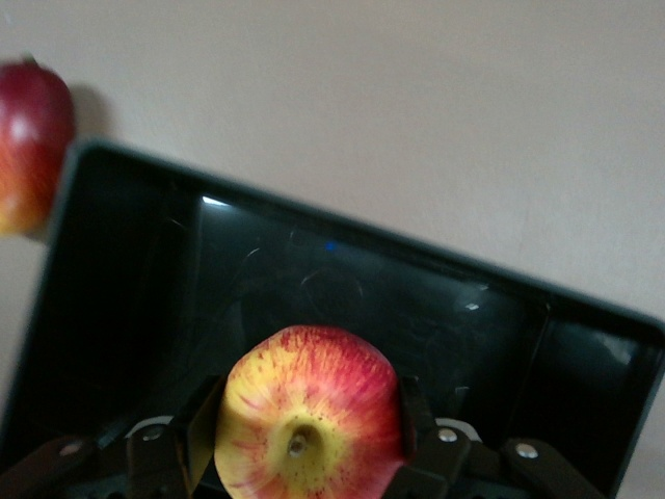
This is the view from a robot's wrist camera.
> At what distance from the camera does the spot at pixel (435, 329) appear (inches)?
11.8 in
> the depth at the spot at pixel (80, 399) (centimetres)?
27.1 cm
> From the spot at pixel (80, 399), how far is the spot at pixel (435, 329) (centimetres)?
25.3 cm
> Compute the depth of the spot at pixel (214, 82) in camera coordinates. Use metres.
0.295 m
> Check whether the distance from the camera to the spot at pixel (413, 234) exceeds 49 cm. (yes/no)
no
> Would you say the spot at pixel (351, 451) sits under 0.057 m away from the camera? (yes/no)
no
